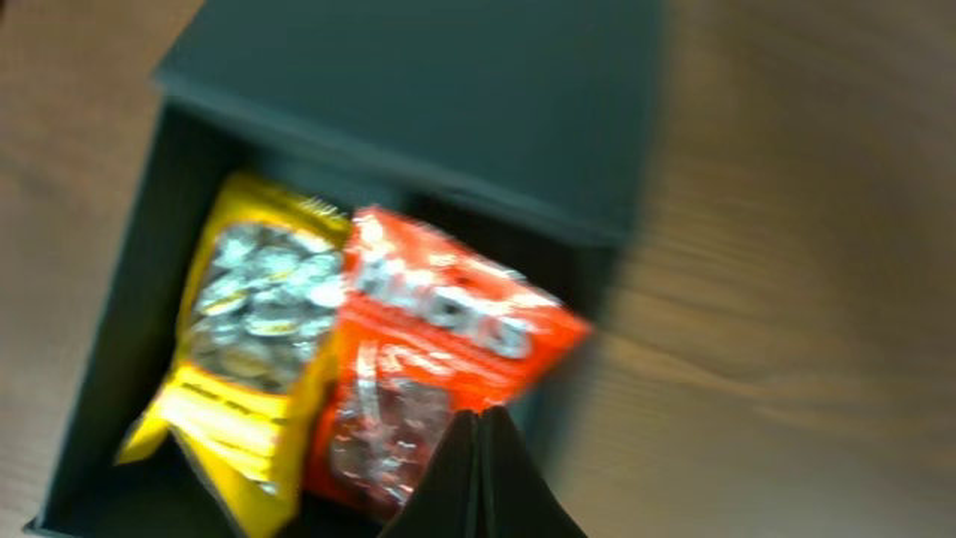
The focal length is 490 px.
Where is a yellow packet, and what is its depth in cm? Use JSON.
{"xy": [236, 401], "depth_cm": 21.7}
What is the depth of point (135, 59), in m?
0.259
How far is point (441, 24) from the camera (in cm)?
22.3
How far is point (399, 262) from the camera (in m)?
0.200
